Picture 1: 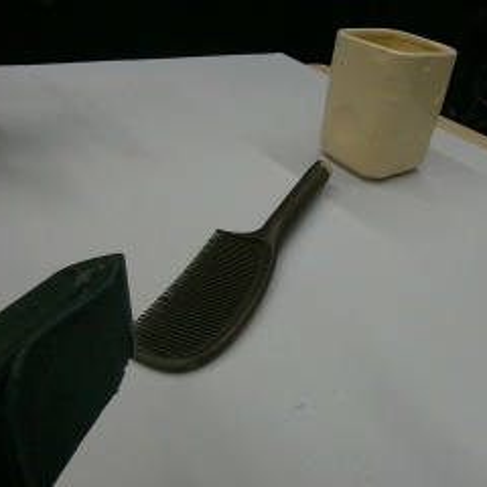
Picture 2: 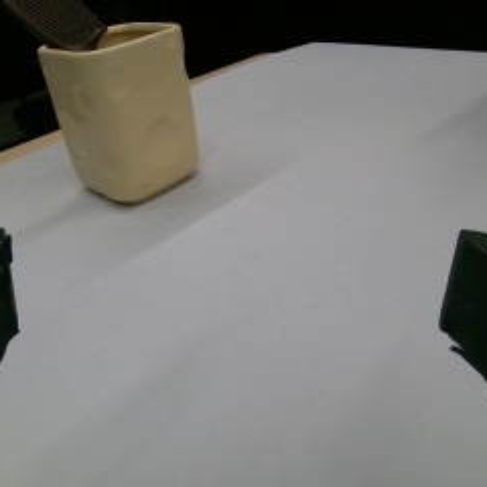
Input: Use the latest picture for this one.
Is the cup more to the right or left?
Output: Left
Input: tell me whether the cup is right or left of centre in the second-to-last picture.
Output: Right
